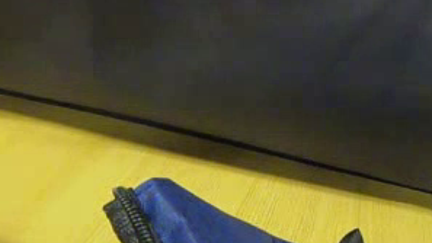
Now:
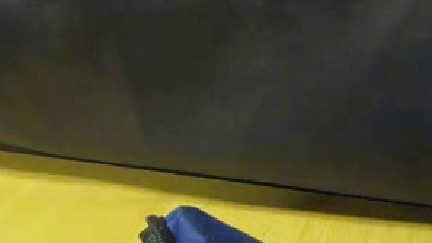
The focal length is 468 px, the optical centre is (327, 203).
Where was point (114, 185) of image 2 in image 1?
[48, 124]
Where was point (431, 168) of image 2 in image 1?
[388, 142]
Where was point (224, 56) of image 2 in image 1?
[202, 0]
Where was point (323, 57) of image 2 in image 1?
[305, 15]
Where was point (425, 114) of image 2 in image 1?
[395, 87]
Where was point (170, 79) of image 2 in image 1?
[137, 18]
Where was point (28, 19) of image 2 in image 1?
out of view
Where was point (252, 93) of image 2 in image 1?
[221, 43]
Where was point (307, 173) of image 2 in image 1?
[260, 134]
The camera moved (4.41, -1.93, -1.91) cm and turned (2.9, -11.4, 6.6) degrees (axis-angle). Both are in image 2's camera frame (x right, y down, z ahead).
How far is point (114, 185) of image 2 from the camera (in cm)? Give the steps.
In image 1: (48, 124)
Lens distortion: too large to triangulate
Estimated depth ≈ 64.6 cm
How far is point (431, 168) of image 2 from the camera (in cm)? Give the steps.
In image 1: (388, 142)
Lens distortion: too large to triangulate
Estimated depth ≈ 50.7 cm
